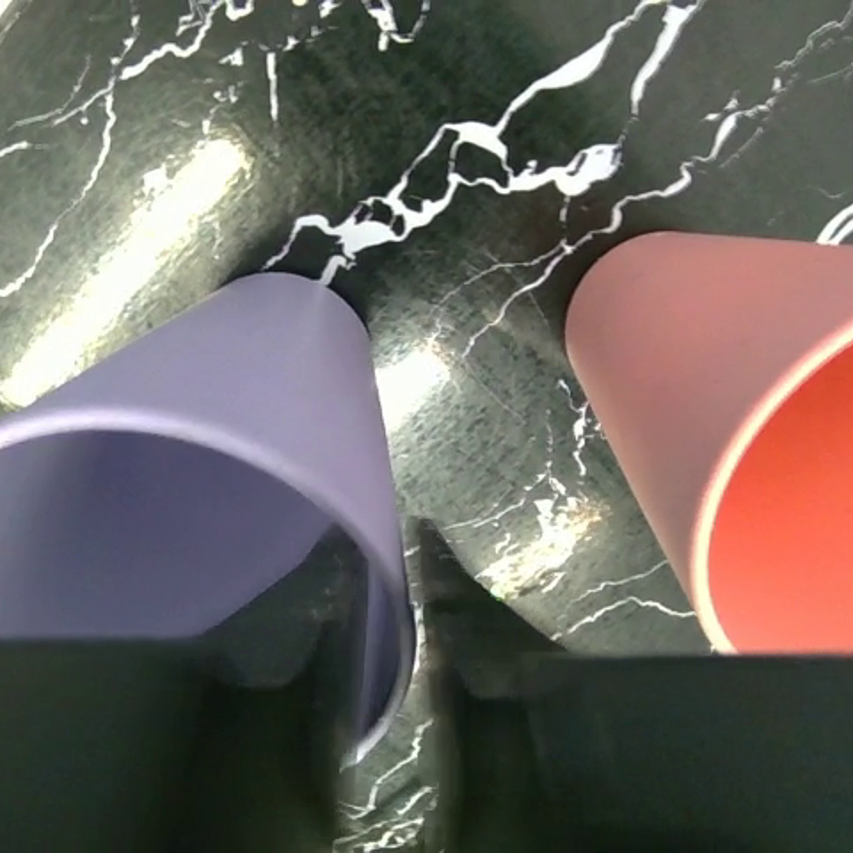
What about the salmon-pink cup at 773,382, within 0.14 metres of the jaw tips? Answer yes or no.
Yes.
